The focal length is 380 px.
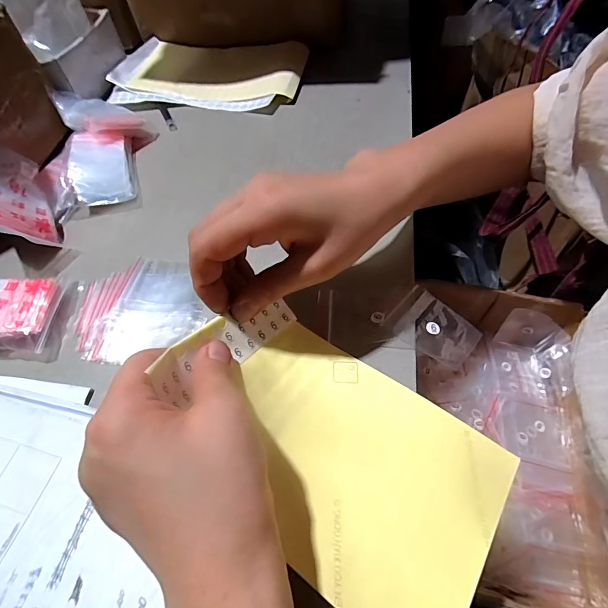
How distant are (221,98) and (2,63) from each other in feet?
0.73

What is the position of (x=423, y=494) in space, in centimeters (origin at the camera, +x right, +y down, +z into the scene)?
(6.9, 10.9, 22.0)

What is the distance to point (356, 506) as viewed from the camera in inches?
8.42

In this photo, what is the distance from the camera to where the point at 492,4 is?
0.60m

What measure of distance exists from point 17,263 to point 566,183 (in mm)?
461

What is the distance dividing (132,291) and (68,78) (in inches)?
13.19

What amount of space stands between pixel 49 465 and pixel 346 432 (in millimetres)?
185

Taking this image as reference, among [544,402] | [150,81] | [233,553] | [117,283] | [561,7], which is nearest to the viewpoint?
[233,553]

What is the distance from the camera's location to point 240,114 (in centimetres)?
46.9

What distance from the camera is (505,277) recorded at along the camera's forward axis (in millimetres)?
788

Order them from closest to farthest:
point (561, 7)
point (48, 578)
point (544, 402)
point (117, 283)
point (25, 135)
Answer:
point (48, 578), point (117, 283), point (544, 402), point (25, 135), point (561, 7)

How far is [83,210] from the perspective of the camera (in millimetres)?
380

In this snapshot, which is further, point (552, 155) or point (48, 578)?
point (552, 155)

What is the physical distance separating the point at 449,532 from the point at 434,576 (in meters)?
0.02

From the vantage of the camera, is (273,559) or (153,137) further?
(153,137)

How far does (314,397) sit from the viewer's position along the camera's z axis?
0.25 metres

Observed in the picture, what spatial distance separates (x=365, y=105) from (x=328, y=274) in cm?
32.8

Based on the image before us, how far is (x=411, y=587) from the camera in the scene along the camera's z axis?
191 millimetres

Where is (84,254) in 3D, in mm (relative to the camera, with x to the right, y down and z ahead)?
(-202, -46, 353)

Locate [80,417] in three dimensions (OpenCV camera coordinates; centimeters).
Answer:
(-14.9, 7.6, 25.5)

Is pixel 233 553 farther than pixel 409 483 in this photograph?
No

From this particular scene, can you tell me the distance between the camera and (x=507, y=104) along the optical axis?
316mm

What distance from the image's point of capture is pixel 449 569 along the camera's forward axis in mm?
197
